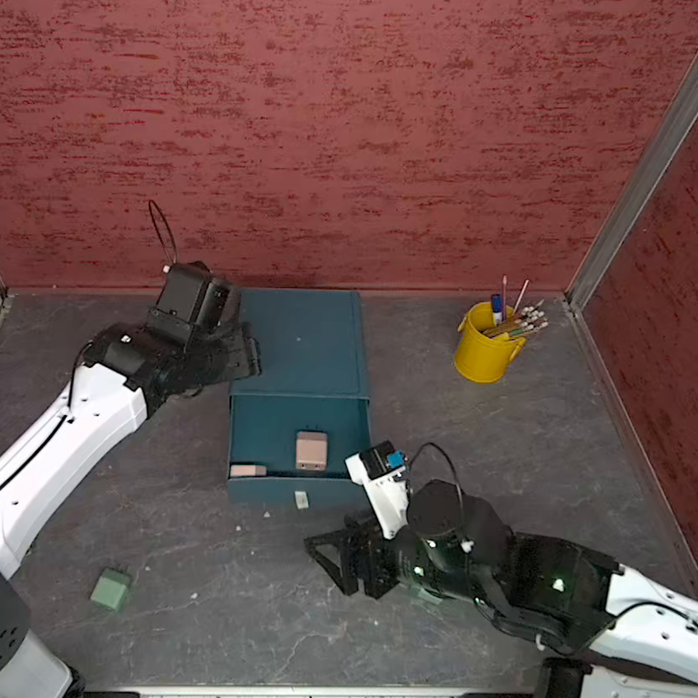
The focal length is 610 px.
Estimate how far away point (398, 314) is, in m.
1.207
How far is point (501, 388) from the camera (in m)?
1.092
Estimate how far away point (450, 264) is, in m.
1.221
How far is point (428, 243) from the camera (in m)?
1.179
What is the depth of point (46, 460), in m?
0.478
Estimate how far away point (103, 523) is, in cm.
92.9
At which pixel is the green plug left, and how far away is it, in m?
(112, 589), 0.842 m
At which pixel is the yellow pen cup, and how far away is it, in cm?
(482, 357), 105.9 cm
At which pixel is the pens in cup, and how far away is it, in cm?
(520, 318), 96.8 cm
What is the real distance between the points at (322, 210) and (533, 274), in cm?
47.0
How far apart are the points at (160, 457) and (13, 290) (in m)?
0.516
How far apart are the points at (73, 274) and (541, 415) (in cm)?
92.6
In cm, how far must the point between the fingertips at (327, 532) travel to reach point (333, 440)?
15.3
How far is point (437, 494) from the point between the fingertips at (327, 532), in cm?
20.1
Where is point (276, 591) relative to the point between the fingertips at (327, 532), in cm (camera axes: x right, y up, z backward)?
-5.5, -12.9, -15.2
